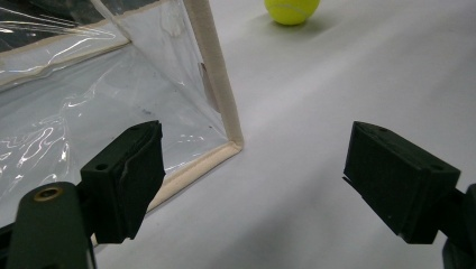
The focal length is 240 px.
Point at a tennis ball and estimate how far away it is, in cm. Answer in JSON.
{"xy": [290, 11], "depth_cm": 27.6}
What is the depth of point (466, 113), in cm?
17.6
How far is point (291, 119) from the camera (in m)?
0.189
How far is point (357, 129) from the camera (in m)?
0.079
